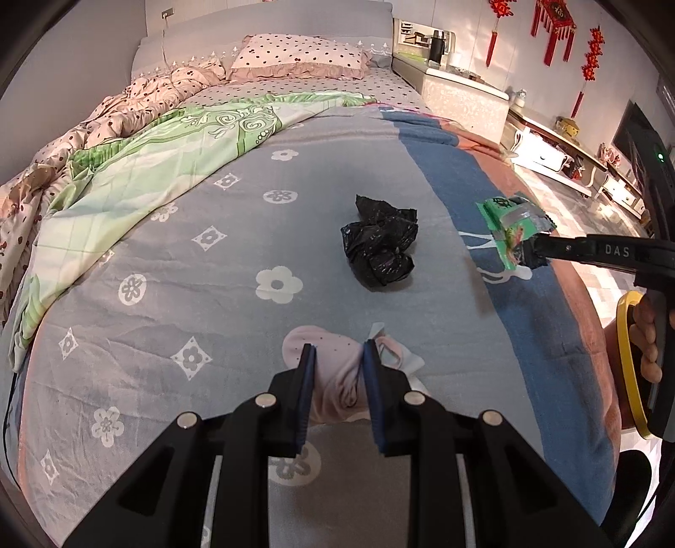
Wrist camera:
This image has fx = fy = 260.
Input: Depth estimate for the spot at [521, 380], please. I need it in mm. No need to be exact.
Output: 192 mm
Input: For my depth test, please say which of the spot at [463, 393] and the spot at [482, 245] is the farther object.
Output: the spot at [482, 245]
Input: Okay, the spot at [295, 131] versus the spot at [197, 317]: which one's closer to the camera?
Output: the spot at [197, 317]
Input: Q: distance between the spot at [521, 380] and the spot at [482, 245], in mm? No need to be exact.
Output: 170 mm
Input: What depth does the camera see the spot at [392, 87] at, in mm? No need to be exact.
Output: 876 mm
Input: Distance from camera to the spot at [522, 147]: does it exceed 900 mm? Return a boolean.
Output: true
